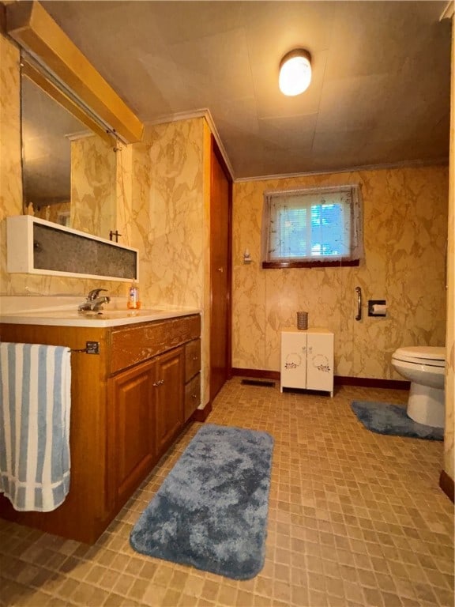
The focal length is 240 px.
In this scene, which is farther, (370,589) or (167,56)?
(167,56)

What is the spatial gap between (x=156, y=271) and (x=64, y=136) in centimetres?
101

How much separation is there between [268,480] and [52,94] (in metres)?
2.44

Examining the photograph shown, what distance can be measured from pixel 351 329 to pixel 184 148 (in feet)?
8.13

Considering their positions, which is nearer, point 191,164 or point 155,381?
point 155,381

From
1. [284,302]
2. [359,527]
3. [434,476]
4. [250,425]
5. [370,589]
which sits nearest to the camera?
[370,589]

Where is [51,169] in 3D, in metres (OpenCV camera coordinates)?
(-1.01, -0.77, 1.36)

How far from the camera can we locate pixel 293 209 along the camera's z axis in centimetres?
279

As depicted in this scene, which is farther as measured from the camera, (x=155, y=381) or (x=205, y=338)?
(x=205, y=338)

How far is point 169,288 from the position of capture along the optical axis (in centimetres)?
196

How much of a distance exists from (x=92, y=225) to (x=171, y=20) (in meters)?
1.19

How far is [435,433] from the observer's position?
5.51 ft

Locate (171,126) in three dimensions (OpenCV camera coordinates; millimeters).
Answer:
(-450, -1434, 1918)

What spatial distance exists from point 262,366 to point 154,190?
2.22 meters

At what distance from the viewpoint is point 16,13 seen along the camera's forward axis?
1115 mm

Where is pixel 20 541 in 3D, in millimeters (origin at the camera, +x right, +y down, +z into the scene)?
(-814, 936, 935)

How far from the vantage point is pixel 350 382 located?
270 cm

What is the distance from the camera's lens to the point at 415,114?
1.89 metres

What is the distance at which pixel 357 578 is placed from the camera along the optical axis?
813 millimetres

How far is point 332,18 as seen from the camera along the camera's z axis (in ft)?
3.97

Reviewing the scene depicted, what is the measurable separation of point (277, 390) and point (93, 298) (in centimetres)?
199

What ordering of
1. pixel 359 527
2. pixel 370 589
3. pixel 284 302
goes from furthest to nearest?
pixel 284 302
pixel 359 527
pixel 370 589

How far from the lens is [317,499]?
1.14m
